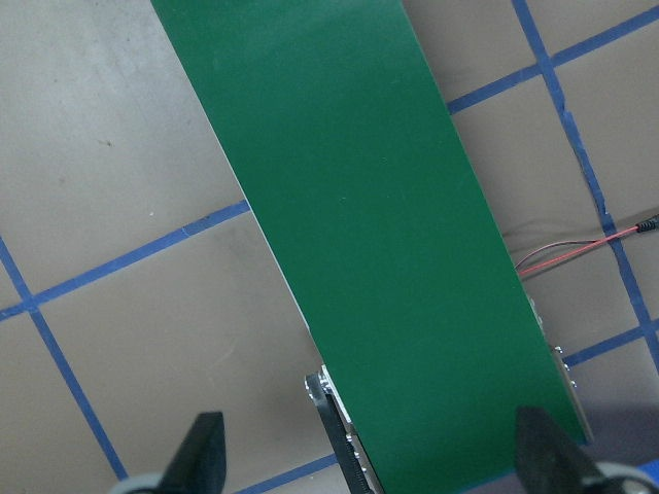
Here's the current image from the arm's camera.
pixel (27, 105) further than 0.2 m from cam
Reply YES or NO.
YES.

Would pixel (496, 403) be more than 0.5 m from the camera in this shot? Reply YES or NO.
NO.

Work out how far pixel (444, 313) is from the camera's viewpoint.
0.334 m.

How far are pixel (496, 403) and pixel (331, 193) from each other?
0.191 m.

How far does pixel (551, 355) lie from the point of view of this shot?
0.335 m.

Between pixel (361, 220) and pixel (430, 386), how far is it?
0.129 m.

